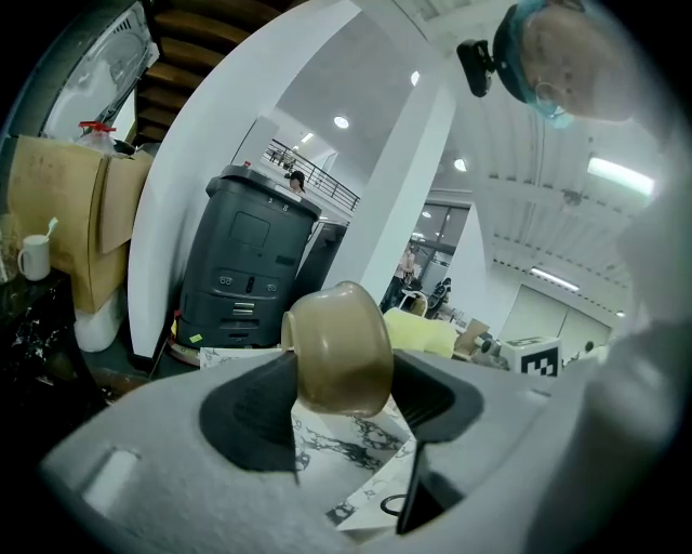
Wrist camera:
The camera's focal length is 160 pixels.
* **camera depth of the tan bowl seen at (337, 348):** 8.2 centimetres
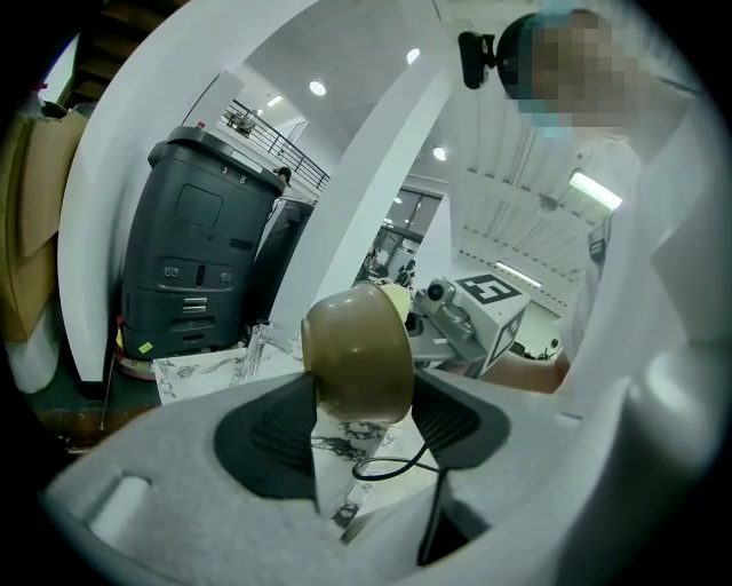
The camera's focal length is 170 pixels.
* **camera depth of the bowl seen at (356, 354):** 8.3 centimetres
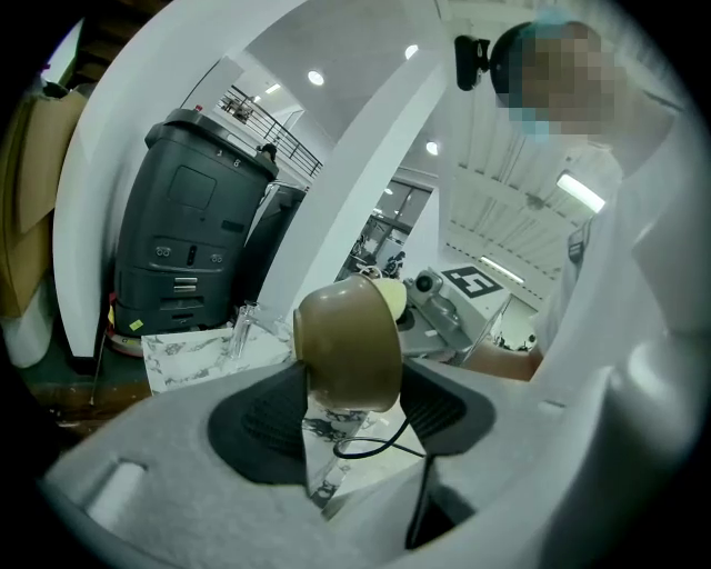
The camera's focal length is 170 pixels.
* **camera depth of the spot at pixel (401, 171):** 525.2 centimetres
